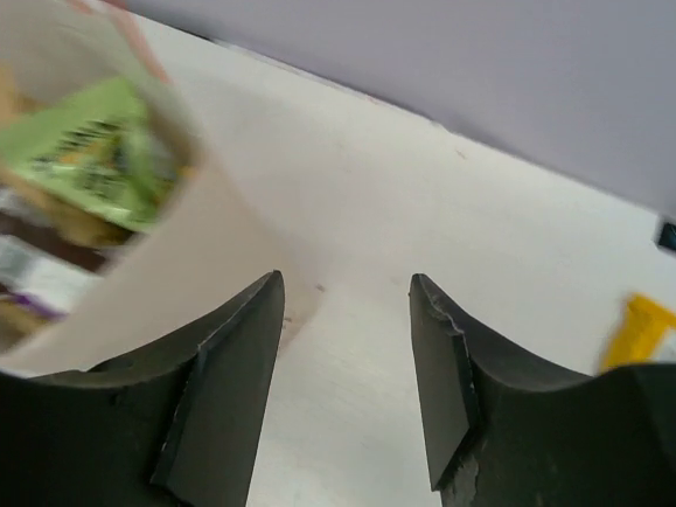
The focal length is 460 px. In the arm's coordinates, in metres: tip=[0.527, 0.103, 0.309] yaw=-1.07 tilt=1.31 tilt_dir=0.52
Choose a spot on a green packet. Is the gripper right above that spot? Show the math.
Green packet: pixel (89, 150)
Spot straight below the gripper: (380, 381)
Gap right in the picture ≈ -0.150 m
Gap up in the picture ≈ 0.096 m
Picture right, in the arm's axes = (cos(yaw), sin(yaw)) = (cos(-1.07), sin(-1.07)) = (0.480, -0.877)
Picture up, in the arm's axes = (-sin(yaw), cos(yaw)) = (0.877, 0.480)
Move = gap right * picture right + gap up * picture up = -0.150 * (0.480, -0.877) + 0.096 * (0.877, 0.480) = (0.012, 0.178) m
New position = tip + move = (0.527, 0.103) + (0.012, 0.178) = (0.539, 0.281) m
Length of the move = sqrt(0.012^2 + 0.178^2) = 0.178 m
Lined up (within 0.02 m)? 0.178 >= 0.02, so no
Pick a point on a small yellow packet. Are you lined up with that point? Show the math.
Small yellow packet: pixel (652, 334)
Spot straight below the gripper: (380, 381)
Gap right in the picture ≈ 0.236 m
Gap up in the picture ≈ 0.036 m
Picture right, in the arm's axes = (cos(yaw), sin(yaw)) = (cos(-1.07), sin(-1.07)) = (0.480, -0.877)
Picture up, in the arm's axes = (-sin(yaw), cos(yaw)) = (0.877, 0.480)
Move = gap right * picture right + gap up * picture up = 0.236 * (0.480, -0.877) + 0.036 * (0.877, 0.480) = (0.145, -0.190) m
New position = tip + move = (0.527, 0.103) + (0.145, -0.190) = (0.672, -0.087) m
Length of the move = sqrt(0.145^2 + (-0.190)^2) = 0.239 m
Lined up (within 0.02 m)? 0.239 >= 0.02, so no
